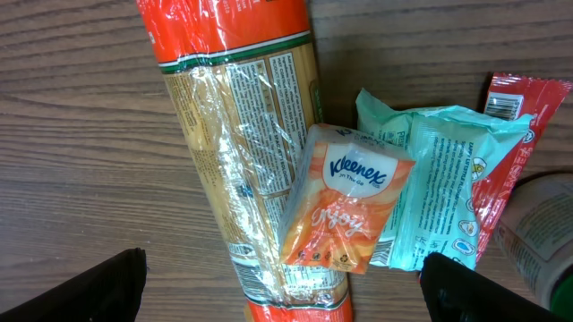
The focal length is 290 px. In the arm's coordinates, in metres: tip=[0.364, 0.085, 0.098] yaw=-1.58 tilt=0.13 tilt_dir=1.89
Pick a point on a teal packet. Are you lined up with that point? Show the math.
Teal packet: at (457, 139)
Going straight down, the gripper lands at: (298, 181)
Gap right in the picture: about 0.075 m
Gap up in the picture: about 0.020 m
Picture right, in the arm's axes = (cos(yaw), sin(yaw)) = (cos(-1.58), sin(-1.58)) = (-0.009, -1.000)
Picture up, in the arm's axes = (-sin(yaw), cos(yaw)) = (1.000, -0.009)
Move = gap right * picture right + gap up * picture up = 0.075 * (-0.009, -1.000) + 0.020 * (1.000, -0.009) = (0.019, -0.075) m
New position = tip + move = (0.364, 0.085) + (0.019, -0.075) = (0.383, 0.010) m
Length of the move = sqrt(0.019^2 + (-0.075)^2) = 0.077 m
Lined up (within 0.02 m)? 0.077 >= 0.02, so no
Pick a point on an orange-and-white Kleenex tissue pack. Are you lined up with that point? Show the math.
Orange-and-white Kleenex tissue pack: at (354, 168)
Going straight down, the gripper lands at: (298, 181)
Gap right in the picture: about 0.026 m
Gap up in the picture: about 0.009 m
Picture right, in the arm's axes = (cos(yaw), sin(yaw)) = (cos(-1.58), sin(-1.58)) = (-0.009, -1.000)
Picture up, in the arm's axes = (-sin(yaw), cos(yaw)) = (1.000, -0.009)
Move = gap right * picture right + gap up * picture up = 0.026 * (-0.009, -1.000) + 0.009 * (1.000, -0.009) = (0.009, -0.026) m
New position = tip + move = (0.364, 0.085) + (0.009, -0.026) = (0.373, 0.059) m
Length of the move = sqrt(0.009^2 + (-0.026)^2) = 0.028 m
Lined up (within 0.02 m)? 0.028 >= 0.02, so no
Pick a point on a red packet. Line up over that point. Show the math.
Red packet: at (522, 95)
Going straight down, the gripper lands at: (298, 181)
Gap right in the picture: about 0.111 m
Gap up in the picture: about 0.037 m
Picture right, in the arm's axes = (cos(yaw), sin(yaw)) = (cos(-1.58), sin(-1.58)) = (-0.009, -1.000)
Picture up, in the arm's axes = (-sin(yaw), cos(yaw)) = (1.000, -0.009)
Move = gap right * picture right + gap up * picture up = 0.111 * (-0.009, -1.000) + 0.037 * (1.000, -0.009) = (0.036, -0.111) m
New position = tip + move = (0.364, 0.085) + (0.036, -0.111) = (0.400, -0.026) m
Length of the move = sqrt(0.036^2 + (-0.111)^2) = 0.117 m
Lined up before the move (within 0.02 m)? 0.117 >= 0.02, so no
